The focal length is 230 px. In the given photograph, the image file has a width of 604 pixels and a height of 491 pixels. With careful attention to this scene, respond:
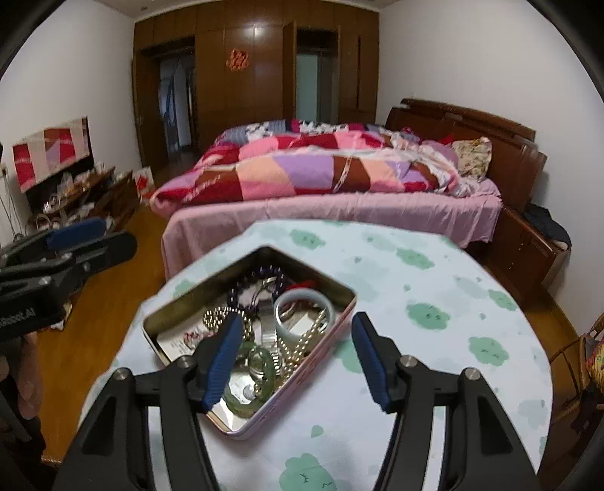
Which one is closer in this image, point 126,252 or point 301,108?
point 126,252

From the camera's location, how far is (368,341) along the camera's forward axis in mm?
90

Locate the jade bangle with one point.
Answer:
(260, 372)

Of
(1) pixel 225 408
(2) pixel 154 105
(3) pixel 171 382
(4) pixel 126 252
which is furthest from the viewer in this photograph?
(2) pixel 154 105

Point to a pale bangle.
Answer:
[302,302]

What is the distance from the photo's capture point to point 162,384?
0.197ft

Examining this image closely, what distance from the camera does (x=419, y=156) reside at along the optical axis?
3.994 feet

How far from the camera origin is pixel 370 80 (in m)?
2.555

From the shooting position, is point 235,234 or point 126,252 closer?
point 126,252

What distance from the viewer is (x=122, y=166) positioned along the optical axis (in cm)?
208.7

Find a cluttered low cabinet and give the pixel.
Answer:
(75, 196)

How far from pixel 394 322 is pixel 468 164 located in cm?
158.5

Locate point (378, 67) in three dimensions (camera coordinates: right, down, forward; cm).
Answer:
(126.2, -287.5, 242.4)

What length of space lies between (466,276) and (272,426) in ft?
1.203

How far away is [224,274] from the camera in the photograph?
0.907 ft

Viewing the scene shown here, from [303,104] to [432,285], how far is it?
3969 mm

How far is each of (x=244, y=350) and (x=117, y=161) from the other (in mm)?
2938

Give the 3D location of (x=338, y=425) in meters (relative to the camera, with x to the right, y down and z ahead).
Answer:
(0.041, 0.155, 0.170)

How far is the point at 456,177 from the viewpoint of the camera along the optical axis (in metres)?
1.011

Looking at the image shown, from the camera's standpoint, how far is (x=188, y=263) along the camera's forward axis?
89.1 cm
